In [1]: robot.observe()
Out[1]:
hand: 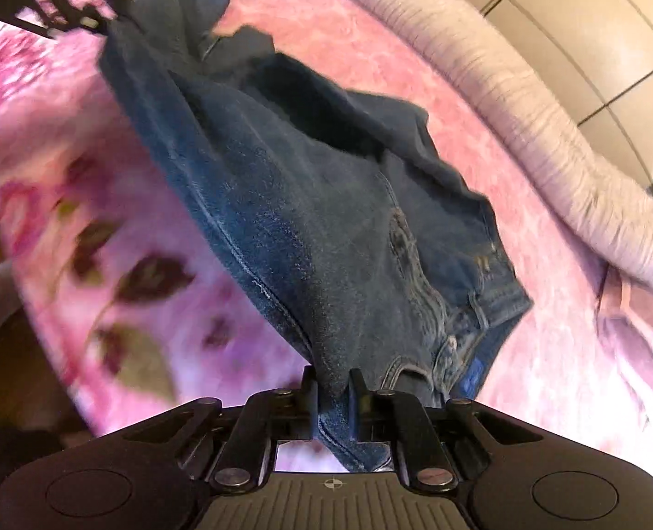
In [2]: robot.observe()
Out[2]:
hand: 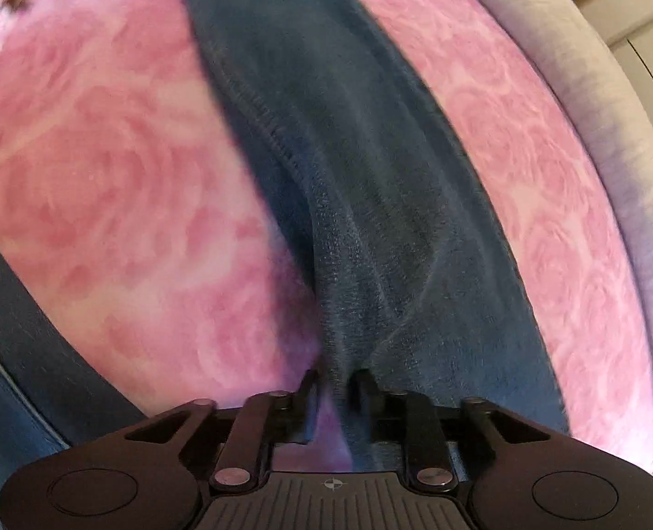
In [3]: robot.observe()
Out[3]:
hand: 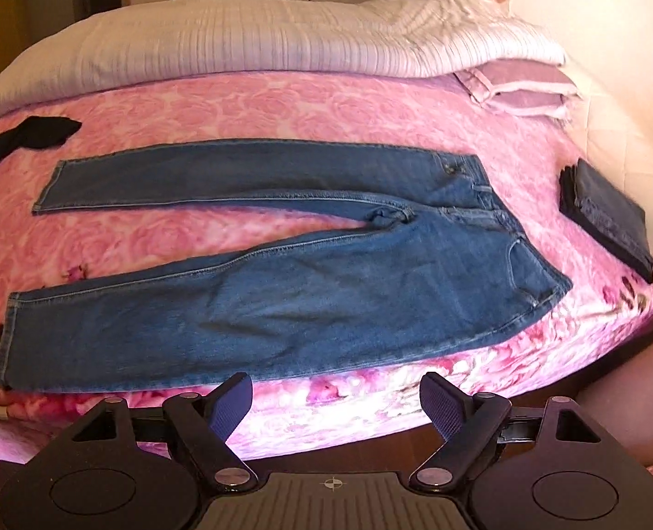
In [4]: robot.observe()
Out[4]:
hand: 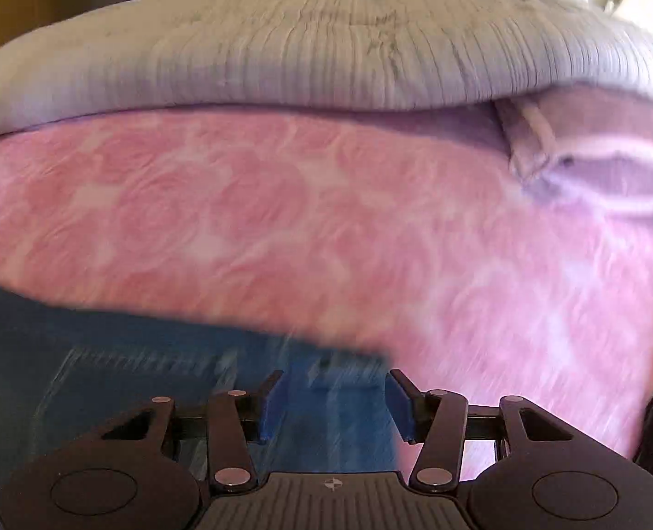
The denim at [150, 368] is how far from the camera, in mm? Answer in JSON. {"result_mm": 247}
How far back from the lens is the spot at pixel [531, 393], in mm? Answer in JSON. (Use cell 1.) {"result_mm": 377}
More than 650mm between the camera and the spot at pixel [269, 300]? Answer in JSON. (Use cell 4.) {"result": false}
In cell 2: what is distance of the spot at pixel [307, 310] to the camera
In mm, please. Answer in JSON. {"result_mm": 167}
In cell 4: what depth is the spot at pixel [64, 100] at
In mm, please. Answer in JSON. {"result_mm": 426}
